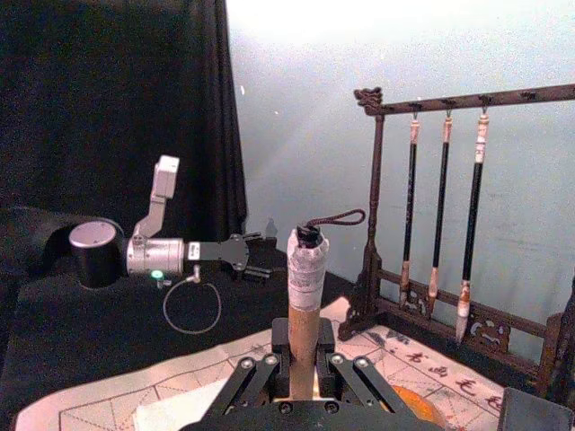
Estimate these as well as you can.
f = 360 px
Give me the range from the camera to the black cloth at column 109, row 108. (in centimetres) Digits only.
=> 93.3
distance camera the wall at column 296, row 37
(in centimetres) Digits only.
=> 81.7
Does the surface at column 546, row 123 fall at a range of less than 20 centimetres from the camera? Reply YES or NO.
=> NO.
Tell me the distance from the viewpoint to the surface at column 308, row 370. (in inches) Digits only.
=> 5.8
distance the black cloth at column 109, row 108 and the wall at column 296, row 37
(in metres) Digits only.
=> 0.524
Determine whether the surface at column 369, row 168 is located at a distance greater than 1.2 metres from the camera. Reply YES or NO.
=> NO.
